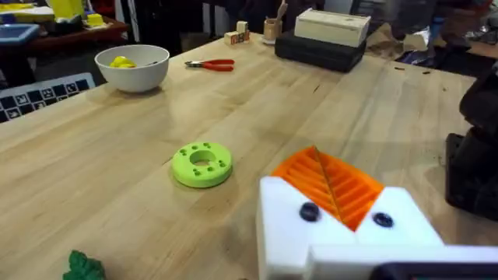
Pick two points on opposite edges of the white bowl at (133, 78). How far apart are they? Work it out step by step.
Physical size ≈ 13.3 cm
Opposite edges: (99, 68), (167, 68)
Size in the image = 167 - 99 = 68 px
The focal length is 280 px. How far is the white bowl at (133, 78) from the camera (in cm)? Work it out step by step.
Distance = focal length * physical size / size in the image = 280 * 13.3 / 68 = 54.8 cm
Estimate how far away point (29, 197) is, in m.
0.373
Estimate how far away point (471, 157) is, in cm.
39.9
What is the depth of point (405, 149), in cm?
49.3
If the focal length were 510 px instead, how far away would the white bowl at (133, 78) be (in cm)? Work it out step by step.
Distance = focal length * physical size / size in the image = 510 * 13.3 / 68 = 99.8 cm
